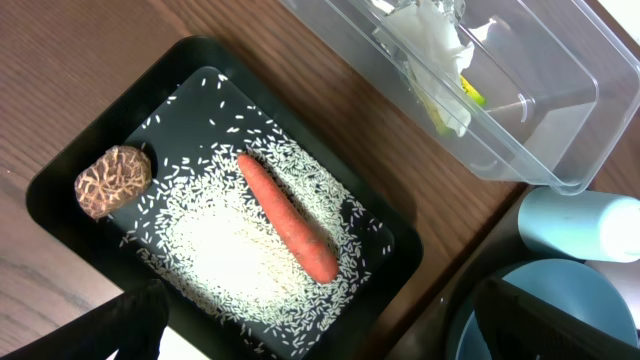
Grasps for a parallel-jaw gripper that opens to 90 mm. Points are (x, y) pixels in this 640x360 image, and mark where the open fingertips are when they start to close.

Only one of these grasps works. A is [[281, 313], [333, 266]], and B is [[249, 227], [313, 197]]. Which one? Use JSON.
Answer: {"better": "B", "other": "finger_hits_object"}

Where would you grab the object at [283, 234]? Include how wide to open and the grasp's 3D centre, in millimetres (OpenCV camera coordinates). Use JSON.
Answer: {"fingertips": [[263, 234], [305, 203]], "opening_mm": 47, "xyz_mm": [-34, 34, 295]}

